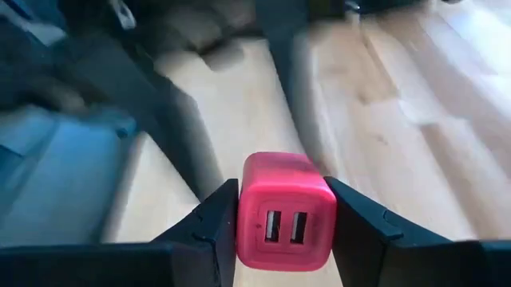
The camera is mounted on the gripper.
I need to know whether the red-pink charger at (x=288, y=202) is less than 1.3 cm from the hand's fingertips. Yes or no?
no
